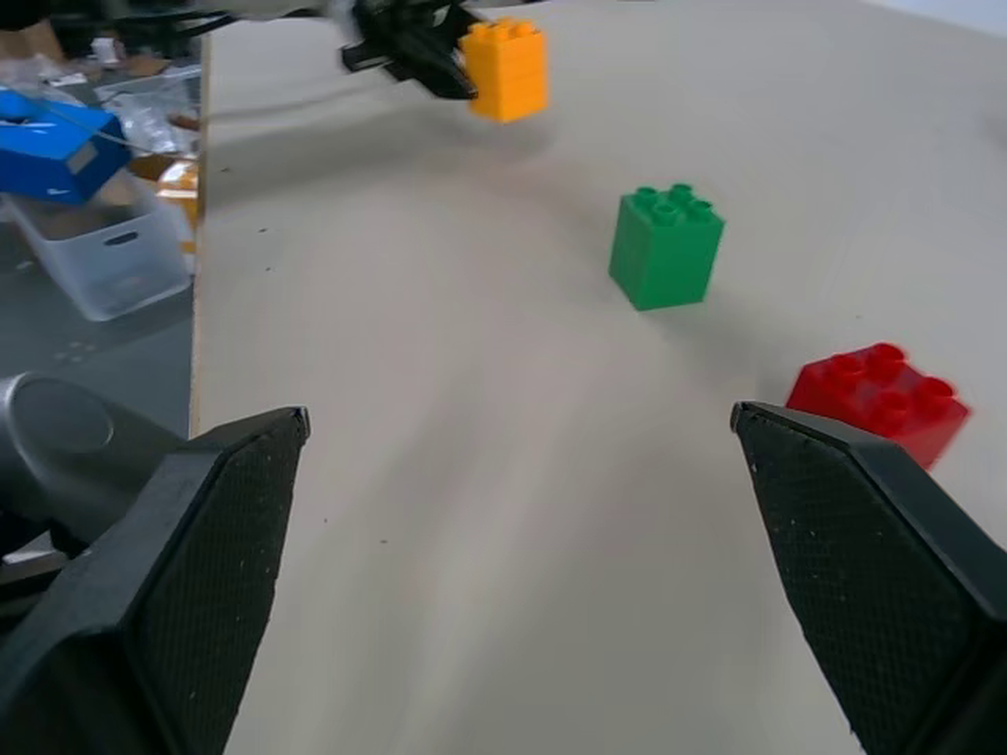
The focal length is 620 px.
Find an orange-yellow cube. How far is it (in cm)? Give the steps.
Position in the image: (505, 51)
Opposite edges: (469, 76), (545, 64)
Apparent size = √((545 - 469)² + (76 - 64)²) = 77 px
Physical size ≈ 4.1 cm
Depth = focal length × physical size / apparent size = 620 × 4.1 / 77 = 33.0 cm
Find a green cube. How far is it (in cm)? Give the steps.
Position in the image: (669, 232)
Opposite edges: (655, 307), (677, 185)
Apparent size = √((677 - 655)² + (307 - 185)²) = 124 px
Physical size ≈ 4.9 cm
Depth = focal length × physical size / apparent size = 620 × 4.9 / 124 = 24.5 cm
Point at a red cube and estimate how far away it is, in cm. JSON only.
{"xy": [869, 389], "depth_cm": 17.0}
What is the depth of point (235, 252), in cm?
29.1
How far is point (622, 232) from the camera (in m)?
0.257
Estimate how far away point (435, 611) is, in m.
0.160
